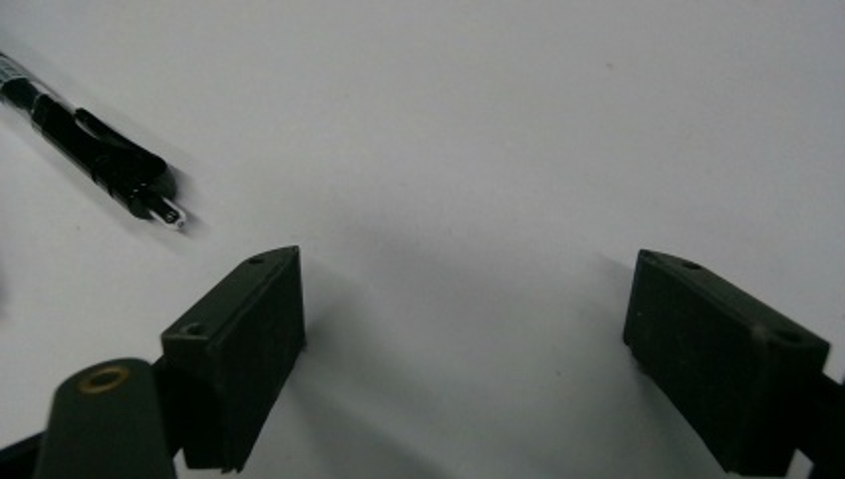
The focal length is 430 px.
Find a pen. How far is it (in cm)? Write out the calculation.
Location: (124, 168)
Edge pixels: (73, 161), (104, 124)
Apparent size = √((104 - 73)² + (161 - 124)²) = 48 px
Real size ≈ 1.4 cm
Depth = focal length · real size / apparent size = 430 · 1.4 / 48 = 12.5 cm
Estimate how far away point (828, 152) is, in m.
0.129
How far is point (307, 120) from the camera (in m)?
0.137
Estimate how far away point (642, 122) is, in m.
0.136
